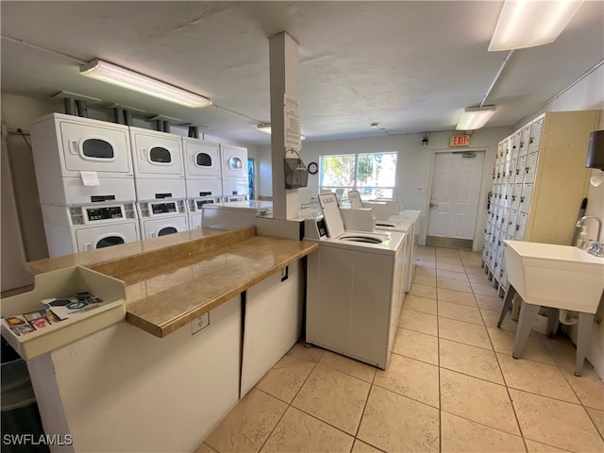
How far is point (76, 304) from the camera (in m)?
0.96
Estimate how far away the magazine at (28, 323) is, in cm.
84.2
